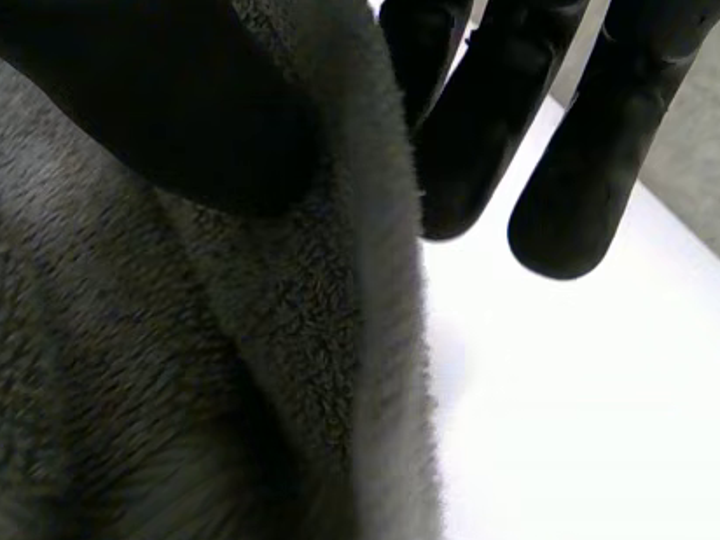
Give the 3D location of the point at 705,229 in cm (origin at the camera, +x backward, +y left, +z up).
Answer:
(-56.2, -28.0, 3.3)

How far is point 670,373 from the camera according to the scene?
1.310 ft

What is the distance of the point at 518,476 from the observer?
0.301m

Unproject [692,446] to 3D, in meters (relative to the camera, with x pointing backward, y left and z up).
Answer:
(-0.361, -0.174, -0.092)

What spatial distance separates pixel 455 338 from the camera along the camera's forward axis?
1.103 ft

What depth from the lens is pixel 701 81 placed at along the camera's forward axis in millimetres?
545

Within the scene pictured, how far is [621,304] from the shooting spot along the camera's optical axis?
423 millimetres

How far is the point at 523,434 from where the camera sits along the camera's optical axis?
31.8 centimetres

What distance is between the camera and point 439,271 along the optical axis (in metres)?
0.361

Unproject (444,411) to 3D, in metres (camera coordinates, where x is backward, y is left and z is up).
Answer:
(-0.307, -0.037, -0.063)

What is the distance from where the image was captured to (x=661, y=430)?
0.360m

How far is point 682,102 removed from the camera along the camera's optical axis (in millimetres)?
556

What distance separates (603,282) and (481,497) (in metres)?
0.197
